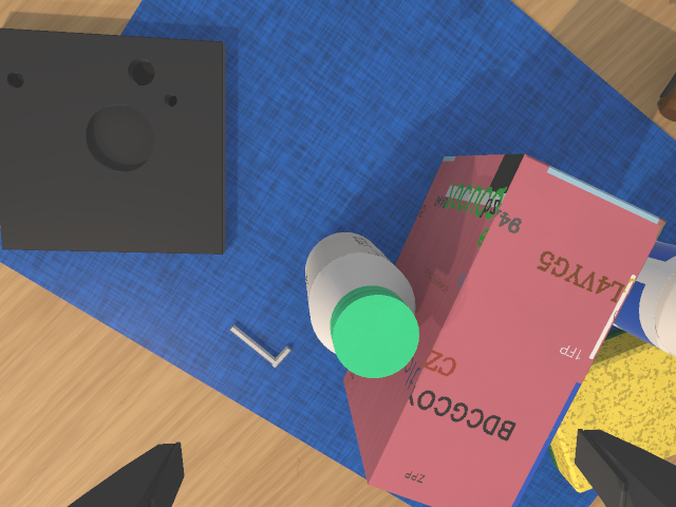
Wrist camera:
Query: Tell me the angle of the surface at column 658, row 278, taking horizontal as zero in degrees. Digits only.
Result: 90
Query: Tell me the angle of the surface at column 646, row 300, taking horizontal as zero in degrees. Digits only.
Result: 90
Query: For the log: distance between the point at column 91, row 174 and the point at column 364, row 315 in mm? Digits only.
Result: 161
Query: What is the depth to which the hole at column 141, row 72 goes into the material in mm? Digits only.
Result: 8
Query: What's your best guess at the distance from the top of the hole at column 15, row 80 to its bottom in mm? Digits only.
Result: 4
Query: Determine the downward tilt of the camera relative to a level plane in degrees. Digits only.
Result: 79
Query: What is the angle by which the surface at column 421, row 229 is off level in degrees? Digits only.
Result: 90
